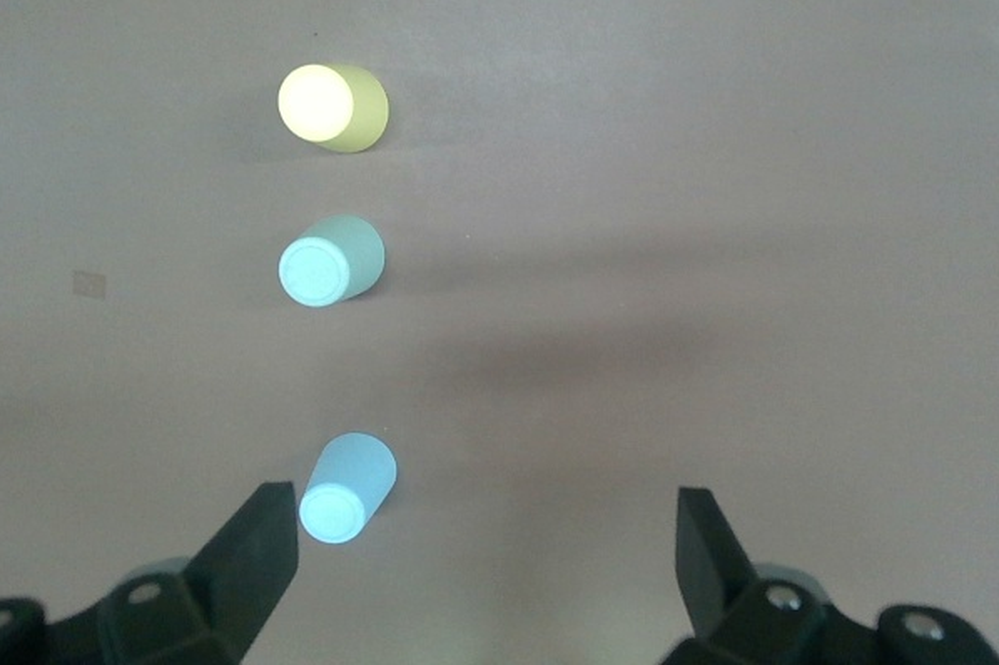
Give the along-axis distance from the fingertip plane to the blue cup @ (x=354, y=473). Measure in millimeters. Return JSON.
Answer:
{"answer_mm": 387}
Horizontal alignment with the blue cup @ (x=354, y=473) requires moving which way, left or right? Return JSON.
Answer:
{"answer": "left"}
